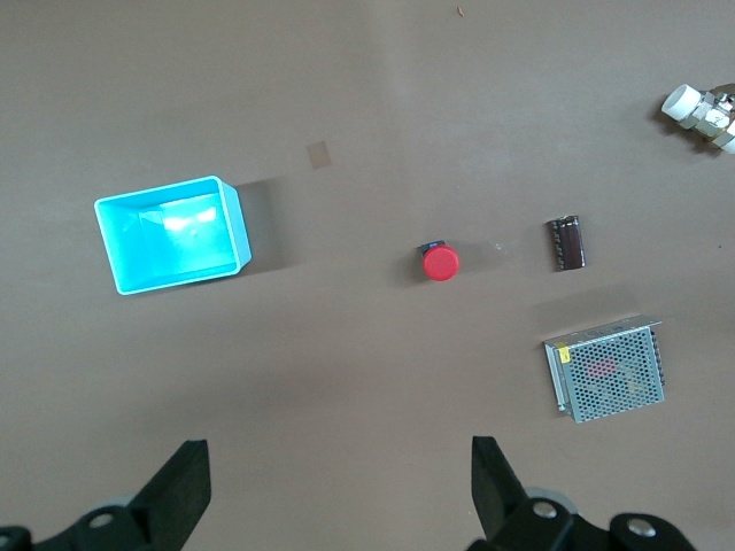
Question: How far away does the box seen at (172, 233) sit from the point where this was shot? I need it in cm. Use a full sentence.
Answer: Looking through the camera, the box seen at (172, 233) is about 55.6 centimeters away.

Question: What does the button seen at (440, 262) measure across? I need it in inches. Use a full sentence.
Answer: From the image, the width of the button seen at (440, 262) is estimated at 1.6 inches.

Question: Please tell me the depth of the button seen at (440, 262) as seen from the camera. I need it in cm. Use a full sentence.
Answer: The button seen at (440, 262) appears at a camera distance of 48.1 centimeters.

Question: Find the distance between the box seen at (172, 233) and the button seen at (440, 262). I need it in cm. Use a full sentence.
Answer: The estimated distance from the button seen at (440, 262) to the box seen at (172, 233) is 33.4 centimeters.

